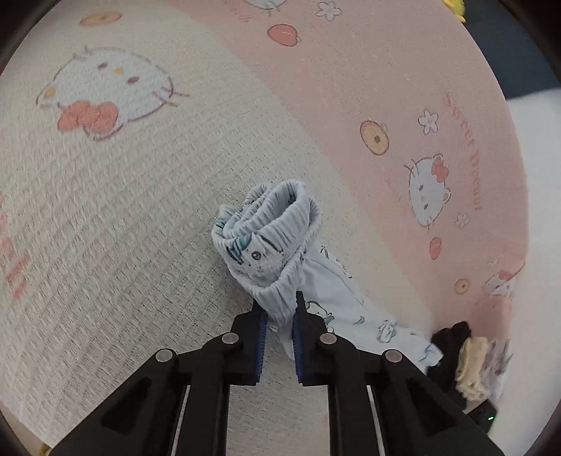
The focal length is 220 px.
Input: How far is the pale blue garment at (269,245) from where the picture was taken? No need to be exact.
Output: 10 cm
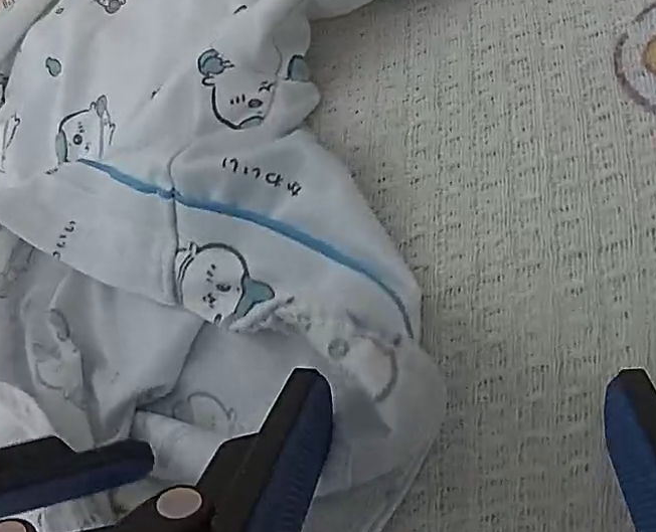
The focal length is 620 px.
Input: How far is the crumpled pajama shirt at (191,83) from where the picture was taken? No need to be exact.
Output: 17 cm
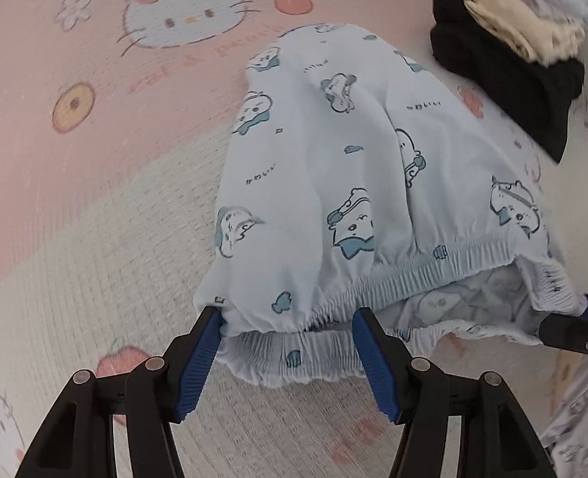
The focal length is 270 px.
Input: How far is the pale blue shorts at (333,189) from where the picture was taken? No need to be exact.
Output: 13 cm
